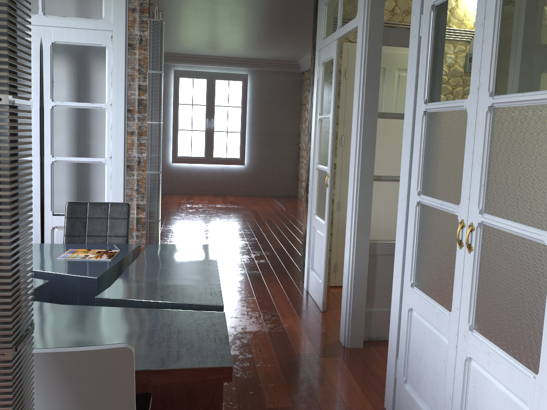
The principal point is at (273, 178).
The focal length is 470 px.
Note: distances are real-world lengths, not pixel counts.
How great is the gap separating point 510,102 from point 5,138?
59.9 inches

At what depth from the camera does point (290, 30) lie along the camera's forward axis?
285 inches

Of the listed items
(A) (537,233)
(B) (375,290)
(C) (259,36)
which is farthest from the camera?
(C) (259,36)

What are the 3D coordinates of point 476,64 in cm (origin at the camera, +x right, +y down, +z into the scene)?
(78, -44, 181)

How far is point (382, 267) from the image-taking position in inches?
131

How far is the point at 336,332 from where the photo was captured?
3492 mm

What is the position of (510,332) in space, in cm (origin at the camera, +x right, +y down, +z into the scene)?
(80, 52, 160)

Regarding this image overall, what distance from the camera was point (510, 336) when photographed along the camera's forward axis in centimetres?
159

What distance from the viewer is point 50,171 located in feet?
12.2

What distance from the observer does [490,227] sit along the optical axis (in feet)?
5.64

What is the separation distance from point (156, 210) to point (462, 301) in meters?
2.62

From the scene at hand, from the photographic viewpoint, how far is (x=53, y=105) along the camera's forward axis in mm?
3668

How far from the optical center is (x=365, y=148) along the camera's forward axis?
10.2 ft

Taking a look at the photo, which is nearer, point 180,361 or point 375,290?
point 180,361

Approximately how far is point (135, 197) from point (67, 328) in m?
2.06

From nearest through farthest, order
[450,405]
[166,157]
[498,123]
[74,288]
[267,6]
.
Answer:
1. [498,123]
2. [450,405]
3. [74,288]
4. [267,6]
5. [166,157]

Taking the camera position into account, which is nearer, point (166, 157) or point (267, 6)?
point (267, 6)

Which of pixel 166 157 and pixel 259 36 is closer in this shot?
pixel 259 36

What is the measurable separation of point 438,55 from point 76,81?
3067 millimetres

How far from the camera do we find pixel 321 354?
3.13 meters

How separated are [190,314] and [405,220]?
113 centimetres

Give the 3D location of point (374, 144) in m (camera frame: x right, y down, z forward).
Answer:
(0.67, -0.23, 3.12)

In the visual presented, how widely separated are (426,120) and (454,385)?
1152mm
